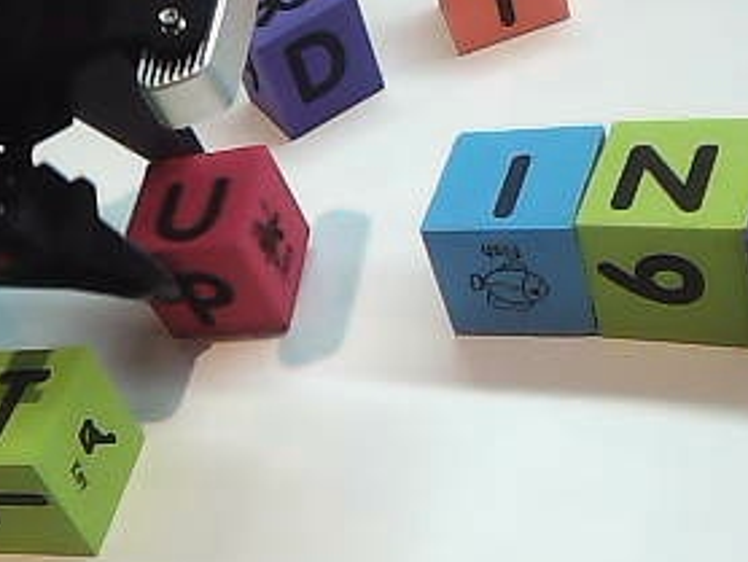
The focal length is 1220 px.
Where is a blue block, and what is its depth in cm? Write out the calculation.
Location: (499, 221)
Edges: (509, 333), (515, 129)
Apparent size = √((515 − 509)² + (333 − 129)²) = 204 px
True size ≈ 7.0 cm
Depth = focal length × true size ÷ apparent size = 1220 × 7.0 ÷ 204 = 41.9 cm
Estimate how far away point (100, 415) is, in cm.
42.8
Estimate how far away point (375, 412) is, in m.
0.418
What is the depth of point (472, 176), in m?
0.412
